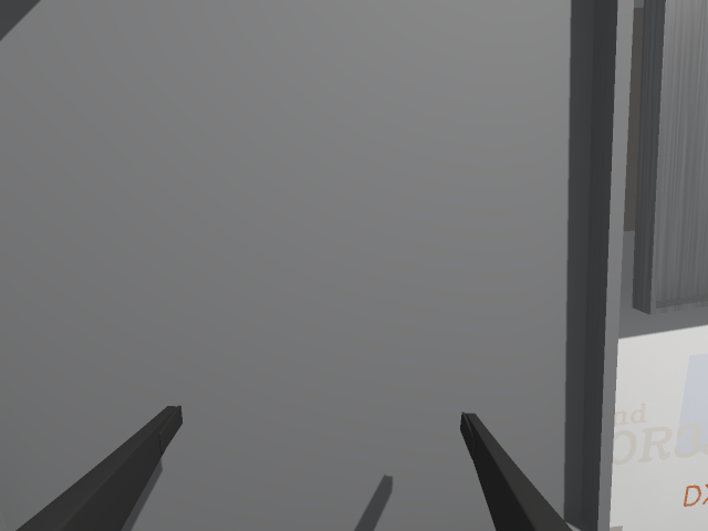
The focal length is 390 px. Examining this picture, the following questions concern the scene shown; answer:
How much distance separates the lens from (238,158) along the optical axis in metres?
0.154

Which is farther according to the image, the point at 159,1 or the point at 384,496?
the point at 384,496

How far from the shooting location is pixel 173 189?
0.508ft

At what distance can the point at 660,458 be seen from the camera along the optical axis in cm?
20.7

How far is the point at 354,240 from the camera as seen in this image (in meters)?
0.165

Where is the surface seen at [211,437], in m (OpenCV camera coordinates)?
(-0.066, 0.080, 0.180)

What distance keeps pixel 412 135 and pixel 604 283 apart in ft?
0.343

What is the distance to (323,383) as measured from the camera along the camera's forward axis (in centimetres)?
17.8

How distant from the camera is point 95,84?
5.69 inches

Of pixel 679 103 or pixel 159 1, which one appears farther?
pixel 679 103

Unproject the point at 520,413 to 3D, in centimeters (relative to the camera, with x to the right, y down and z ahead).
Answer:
(8.2, 7.3, 19.0)

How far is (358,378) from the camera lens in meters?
0.179

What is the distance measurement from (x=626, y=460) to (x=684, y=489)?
4.2cm

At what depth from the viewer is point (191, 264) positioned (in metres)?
0.162

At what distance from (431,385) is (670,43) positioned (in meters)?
0.176

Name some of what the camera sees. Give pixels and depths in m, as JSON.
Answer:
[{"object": "tray", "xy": [312, 254], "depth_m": 0.165}]

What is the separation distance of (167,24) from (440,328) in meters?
0.164

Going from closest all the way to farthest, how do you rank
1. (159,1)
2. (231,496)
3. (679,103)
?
(159,1)
(679,103)
(231,496)
